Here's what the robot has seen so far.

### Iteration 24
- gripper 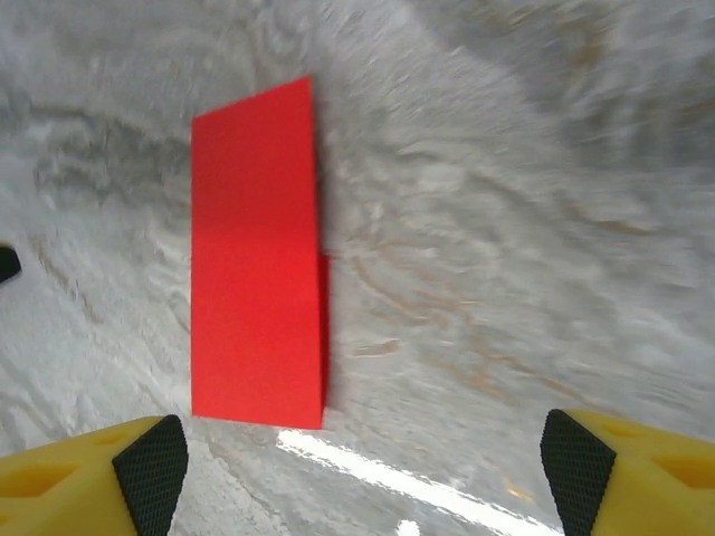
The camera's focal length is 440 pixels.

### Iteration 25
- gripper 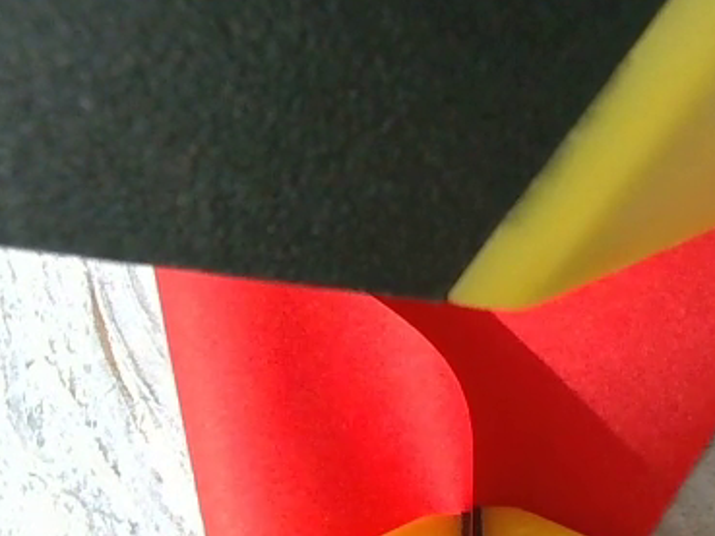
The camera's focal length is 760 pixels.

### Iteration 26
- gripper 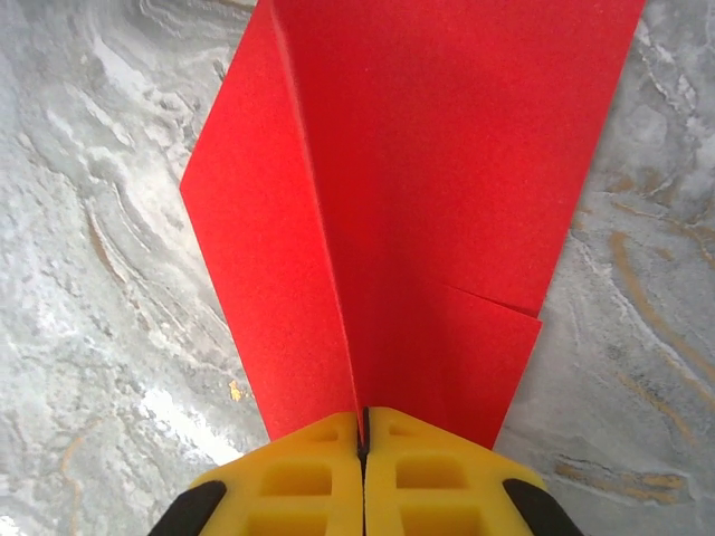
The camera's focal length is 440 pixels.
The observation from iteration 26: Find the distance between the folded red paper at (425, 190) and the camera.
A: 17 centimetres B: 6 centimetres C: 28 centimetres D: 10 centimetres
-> D: 10 centimetres
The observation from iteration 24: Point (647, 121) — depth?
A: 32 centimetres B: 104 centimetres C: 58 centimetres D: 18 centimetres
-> D: 18 centimetres
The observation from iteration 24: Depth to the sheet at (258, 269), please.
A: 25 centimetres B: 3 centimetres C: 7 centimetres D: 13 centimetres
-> A: 25 centimetres
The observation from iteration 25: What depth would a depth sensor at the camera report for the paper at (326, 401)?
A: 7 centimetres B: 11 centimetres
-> B: 11 centimetres
